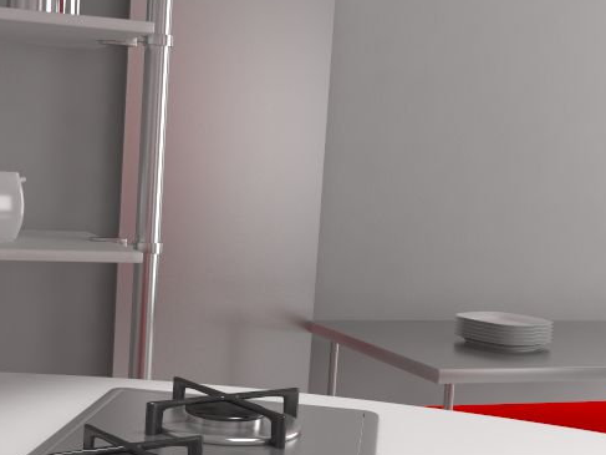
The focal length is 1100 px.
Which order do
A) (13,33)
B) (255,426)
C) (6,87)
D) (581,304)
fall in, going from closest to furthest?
(255,426), (13,33), (6,87), (581,304)

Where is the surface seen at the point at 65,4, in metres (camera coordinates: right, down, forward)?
(-0.56, -0.53, 2.60)

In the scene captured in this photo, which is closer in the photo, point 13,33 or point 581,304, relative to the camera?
point 13,33

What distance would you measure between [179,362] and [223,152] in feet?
1.96

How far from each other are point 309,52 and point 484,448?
2176 millimetres

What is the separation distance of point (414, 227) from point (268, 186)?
1.78 feet

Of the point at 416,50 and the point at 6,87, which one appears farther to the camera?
the point at 416,50

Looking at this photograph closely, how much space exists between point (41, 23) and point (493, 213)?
1722mm

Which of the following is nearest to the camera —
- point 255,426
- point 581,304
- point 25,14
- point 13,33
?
point 255,426

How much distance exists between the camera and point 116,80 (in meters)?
3.00

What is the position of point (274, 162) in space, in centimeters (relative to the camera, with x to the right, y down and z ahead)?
(-8, -18, 314)

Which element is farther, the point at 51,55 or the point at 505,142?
the point at 505,142

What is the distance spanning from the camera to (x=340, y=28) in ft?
10.7

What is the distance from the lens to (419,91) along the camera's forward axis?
3403mm

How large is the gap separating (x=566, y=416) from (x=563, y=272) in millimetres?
715

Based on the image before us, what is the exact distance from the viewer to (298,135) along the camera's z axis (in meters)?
3.17

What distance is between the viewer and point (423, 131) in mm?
3422

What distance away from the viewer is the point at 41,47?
291 centimetres

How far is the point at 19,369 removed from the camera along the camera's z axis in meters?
2.95

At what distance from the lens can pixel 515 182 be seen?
11.7ft

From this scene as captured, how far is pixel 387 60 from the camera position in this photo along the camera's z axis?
11.0ft

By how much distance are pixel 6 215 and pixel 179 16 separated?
32.0 inches

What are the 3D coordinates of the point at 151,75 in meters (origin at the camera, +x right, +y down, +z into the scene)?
(-0.37, -0.37, 2.70)
